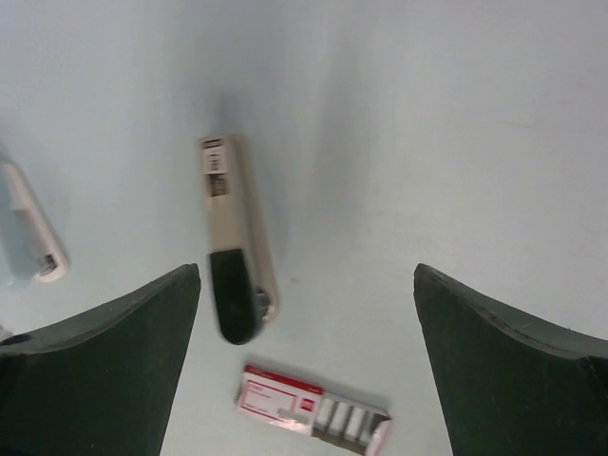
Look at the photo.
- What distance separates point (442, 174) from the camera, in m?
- around 0.268m
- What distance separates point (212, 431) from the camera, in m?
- around 0.326m
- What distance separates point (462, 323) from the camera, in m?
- around 0.104m
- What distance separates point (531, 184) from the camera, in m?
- around 0.262m
